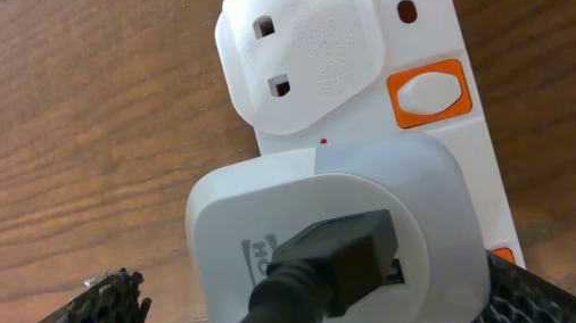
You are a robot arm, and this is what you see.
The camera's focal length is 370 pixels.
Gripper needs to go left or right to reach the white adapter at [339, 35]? right
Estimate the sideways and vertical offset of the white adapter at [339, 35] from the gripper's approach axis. 14 millimetres right, 60 millimetres up
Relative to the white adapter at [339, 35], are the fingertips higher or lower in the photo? lower
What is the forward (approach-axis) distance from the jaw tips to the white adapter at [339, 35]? approx. 33 millimetres
